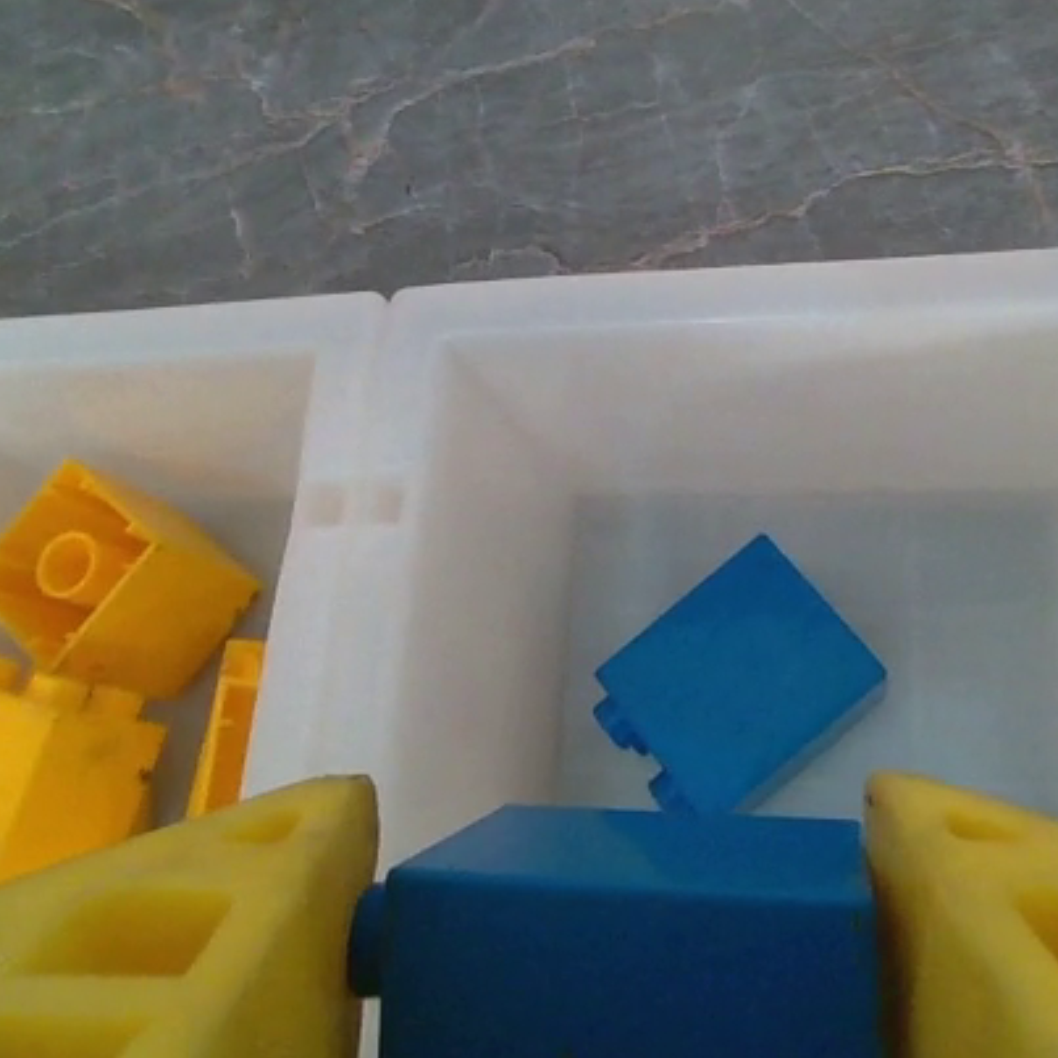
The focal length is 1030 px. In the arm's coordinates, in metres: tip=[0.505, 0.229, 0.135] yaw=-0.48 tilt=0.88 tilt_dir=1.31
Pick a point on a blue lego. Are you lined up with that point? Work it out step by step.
Blue lego: at (752, 673)
Spot straight below the gripper: (623, 826)
Offset right in the image ≈ 0.002 m
Offset up in the image ≈ 0.027 m
Image right, in the arm's axes = (cos(yaw), sin(yaw)) = (cos(-0.48), sin(-0.48)) = (0.887, -0.462)
Image up, in the arm's axes = (-sin(yaw), cos(yaw)) = (0.462, 0.887)
Move = offset right * image right + offset up * image up = 0.002 * (0.887, -0.462) + 0.027 * (0.462, 0.887) = (0.014, 0.023) m
New position = tip + move = (0.505, 0.229) + (0.014, 0.023) = (0.519, 0.252) m
Distance to move = sqrt(0.014^2 + 0.023^2) = 0.027 m
Lined up (within 0.02 m)? 0.027 >= 0.02, so no
